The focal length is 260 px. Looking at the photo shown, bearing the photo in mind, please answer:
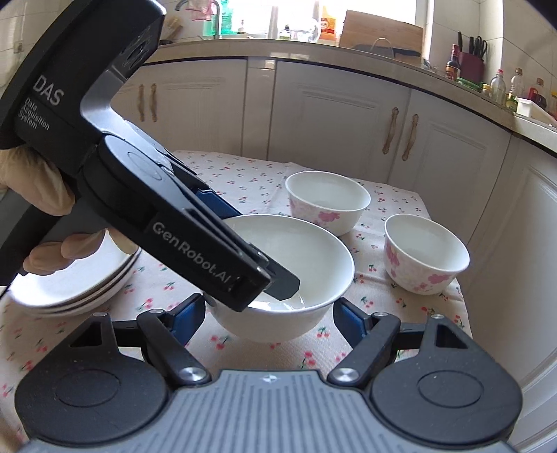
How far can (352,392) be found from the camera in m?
0.048

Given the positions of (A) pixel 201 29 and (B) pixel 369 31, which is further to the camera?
(A) pixel 201 29

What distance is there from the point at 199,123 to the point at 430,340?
86.9 cm

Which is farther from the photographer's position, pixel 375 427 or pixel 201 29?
pixel 201 29

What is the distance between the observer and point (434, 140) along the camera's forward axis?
60.1cm

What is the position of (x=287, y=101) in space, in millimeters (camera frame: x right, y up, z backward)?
(51, 396, -672)

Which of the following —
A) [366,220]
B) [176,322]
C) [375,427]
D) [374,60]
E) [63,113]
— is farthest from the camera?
[374,60]

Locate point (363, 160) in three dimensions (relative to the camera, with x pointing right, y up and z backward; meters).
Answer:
(0.279, 0.234, -0.711)

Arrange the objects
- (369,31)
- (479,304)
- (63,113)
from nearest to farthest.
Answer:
1. (63,113)
2. (479,304)
3. (369,31)

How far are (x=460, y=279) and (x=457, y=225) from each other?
20.4cm

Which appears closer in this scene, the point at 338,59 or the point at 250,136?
the point at 338,59

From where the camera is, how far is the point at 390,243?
9.45 inches

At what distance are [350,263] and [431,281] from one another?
5.23 inches

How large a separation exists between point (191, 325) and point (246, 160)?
1.532 feet

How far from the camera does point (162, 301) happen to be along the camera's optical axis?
0.225 metres

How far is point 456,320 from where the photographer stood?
0.219 metres

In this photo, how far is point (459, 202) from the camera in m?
0.672

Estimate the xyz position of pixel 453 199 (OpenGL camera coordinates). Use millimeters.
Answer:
(591, 129, -674)

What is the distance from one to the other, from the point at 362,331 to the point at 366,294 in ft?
0.535

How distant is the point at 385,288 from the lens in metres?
0.258

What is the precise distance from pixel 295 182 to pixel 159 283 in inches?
8.61

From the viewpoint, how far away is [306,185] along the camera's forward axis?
14.26 inches

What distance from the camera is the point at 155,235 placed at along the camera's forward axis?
81mm
